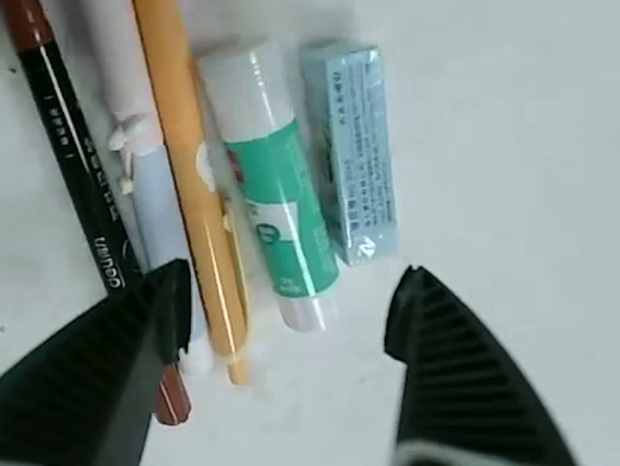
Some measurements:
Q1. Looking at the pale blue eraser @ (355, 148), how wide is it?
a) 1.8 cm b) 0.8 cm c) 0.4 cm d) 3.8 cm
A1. a

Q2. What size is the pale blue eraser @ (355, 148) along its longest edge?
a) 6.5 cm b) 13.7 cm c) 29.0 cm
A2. a

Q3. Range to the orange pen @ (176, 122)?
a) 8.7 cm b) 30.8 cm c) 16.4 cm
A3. c

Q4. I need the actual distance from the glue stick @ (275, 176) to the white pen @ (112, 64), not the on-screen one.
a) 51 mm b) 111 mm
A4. a

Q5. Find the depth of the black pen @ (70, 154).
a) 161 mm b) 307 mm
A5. a

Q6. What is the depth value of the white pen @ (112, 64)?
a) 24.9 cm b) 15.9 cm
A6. b

